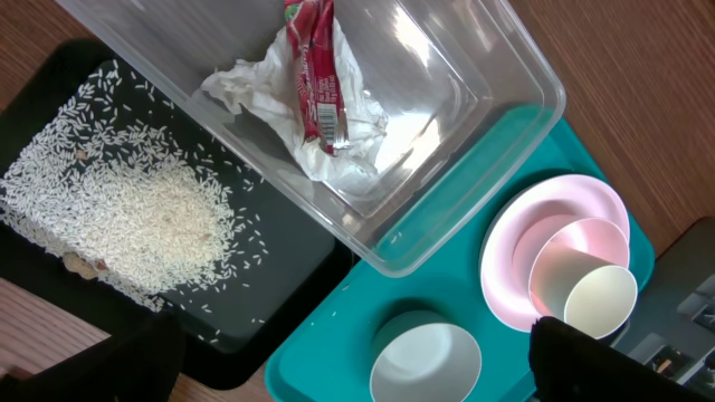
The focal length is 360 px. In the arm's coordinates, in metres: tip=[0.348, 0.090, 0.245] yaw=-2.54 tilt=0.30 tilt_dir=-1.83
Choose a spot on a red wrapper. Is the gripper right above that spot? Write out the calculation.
Red wrapper: pixel (331, 124)
Spot straight below the gripper: (298, 175)
Error right in the image: about 0.025 m
Error up in the image: about 0.042 m
Image right, in the arm's axes = (cos(yaw), sin(yaw)) = (cos(-2.54), sin(-2.54)) = (-0.824, -0.566)
Image up, in the arm's axes = (-sin(yaw), cos(yaw)) = (0.566, -0.824)
Move = error right * image right + error up * image up = 0.025 * (-0.824, -0.566) + 0.042 * (0.566, -0.824) = (0.003, -0.049) m
New position = tip + move = (0.348, 0.090) + (0.003, -0.049) = (0.351, 0.041) m
Distance to move = sqrt(0.003^2 + (-0.049)^2) = 0.049 m
Lined up (within 0.02 m)? 0.049 >= 0.02, so no
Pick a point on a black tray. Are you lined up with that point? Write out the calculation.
Black tray: pixel (221, 363)
Spot straight below the gripper: (298, 175)
Error right in the image: about -0.080 m
Error up in the image: about -0.193 m
Image right, in the arm's axes = (cos(yaw), sin(yaw)) = (cos(-2.54), sin(-2.54)) = (-0.824, -0.566)
Image up, in the arm's axes = (-sin(yaw), cos(yaw)) = (0.566, -0.824)
Move = error right * image right + error up * image up = -0.080 * (-0.824, -0.566) + (-0.193) * (0.566, -0.824) = (-0.043, 0.204) m
New position = tip + move = (0.348, 0.090) + (-0.043, 0.204) = (0.305, 0.294) m
Distance to move = sqrt((-0.043)^2 + 0.204^2) = 0.208 m
Lined up (within 0.02 m)? 0.208 >= 0.02, so no
